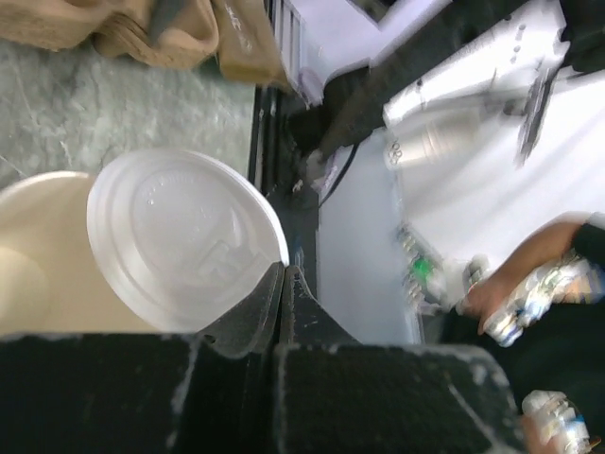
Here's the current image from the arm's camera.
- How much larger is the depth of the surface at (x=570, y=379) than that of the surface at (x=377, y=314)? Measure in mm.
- 141 millimetres
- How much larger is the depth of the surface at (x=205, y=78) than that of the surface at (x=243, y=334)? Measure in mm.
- 342 millimetres
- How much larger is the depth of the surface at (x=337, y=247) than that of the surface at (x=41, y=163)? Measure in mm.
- 346 millimetres
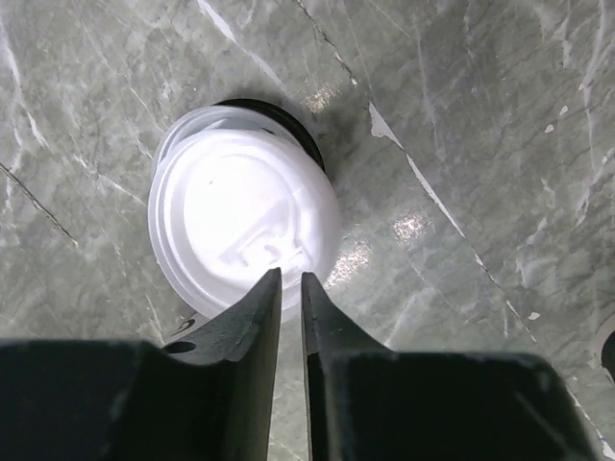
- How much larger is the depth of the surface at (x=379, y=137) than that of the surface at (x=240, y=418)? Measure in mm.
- 149 millimetres
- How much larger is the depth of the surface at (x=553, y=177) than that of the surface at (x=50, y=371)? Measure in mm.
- 179 millimetres
